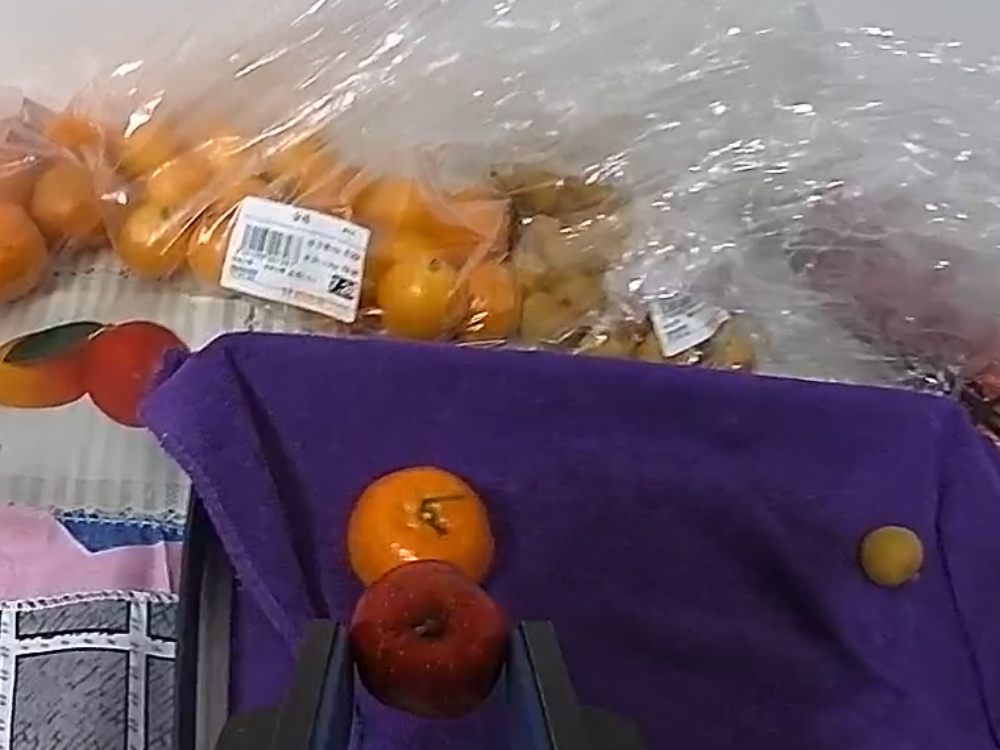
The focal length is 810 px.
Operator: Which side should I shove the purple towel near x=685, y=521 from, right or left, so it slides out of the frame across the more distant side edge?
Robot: Right
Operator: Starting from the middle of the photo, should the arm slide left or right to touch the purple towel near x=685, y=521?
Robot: Right
